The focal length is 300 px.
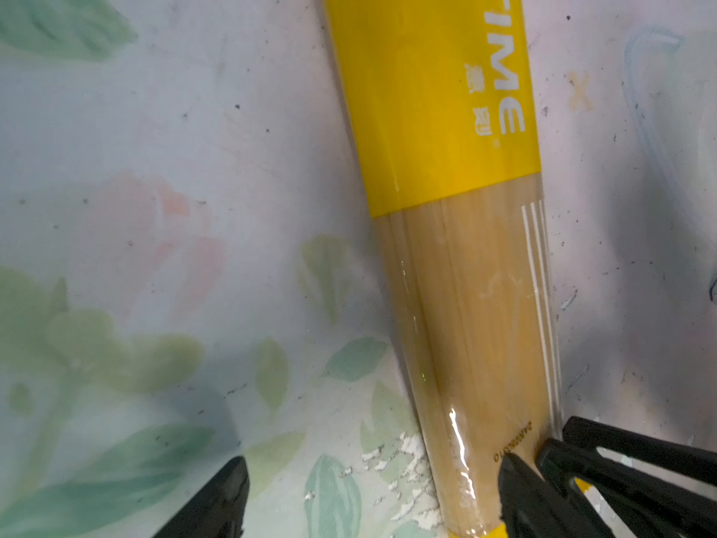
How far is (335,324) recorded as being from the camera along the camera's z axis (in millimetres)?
117

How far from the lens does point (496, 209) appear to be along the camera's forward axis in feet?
0.325

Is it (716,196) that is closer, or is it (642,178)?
(642,178)

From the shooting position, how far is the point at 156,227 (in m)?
0.096

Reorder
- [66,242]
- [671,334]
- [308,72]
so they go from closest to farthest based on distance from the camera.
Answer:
[66,242] < [308,72] < [671,334]

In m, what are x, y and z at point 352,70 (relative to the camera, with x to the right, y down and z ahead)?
(-0.002, -0.059, 0.103)

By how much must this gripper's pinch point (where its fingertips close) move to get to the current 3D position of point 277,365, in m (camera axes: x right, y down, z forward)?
(-0.033, -0.025, 0.019)

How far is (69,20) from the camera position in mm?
90

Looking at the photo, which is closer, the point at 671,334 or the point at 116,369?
the point at 116,369

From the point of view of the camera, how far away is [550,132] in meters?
0.160

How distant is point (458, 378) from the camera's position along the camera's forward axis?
0.100 metres

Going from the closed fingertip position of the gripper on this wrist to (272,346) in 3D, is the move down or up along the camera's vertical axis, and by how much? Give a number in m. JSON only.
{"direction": "up", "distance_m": 0.032}

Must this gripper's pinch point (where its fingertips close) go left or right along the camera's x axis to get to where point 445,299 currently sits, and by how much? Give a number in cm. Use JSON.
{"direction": "right", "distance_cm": 2.5}

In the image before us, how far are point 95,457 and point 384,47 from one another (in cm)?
14.4

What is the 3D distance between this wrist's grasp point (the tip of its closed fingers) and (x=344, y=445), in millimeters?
32

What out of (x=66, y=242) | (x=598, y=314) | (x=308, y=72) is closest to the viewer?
(x=66, y=242)

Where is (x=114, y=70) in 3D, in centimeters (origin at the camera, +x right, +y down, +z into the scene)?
(-6.8, -5.2, 9.3)

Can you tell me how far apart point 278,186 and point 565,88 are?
0.161m

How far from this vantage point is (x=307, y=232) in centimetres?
11.3

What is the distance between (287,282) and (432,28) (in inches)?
3.44

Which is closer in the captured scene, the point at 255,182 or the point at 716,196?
the point at 255,182

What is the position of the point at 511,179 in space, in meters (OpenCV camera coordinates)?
(0.052, -0.028, 0.103)

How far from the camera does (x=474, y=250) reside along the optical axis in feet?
0.318

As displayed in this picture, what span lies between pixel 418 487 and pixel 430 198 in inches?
4.75

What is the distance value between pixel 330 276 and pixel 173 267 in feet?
0.166

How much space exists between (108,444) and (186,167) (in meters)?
0.082

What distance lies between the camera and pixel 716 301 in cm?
23.4
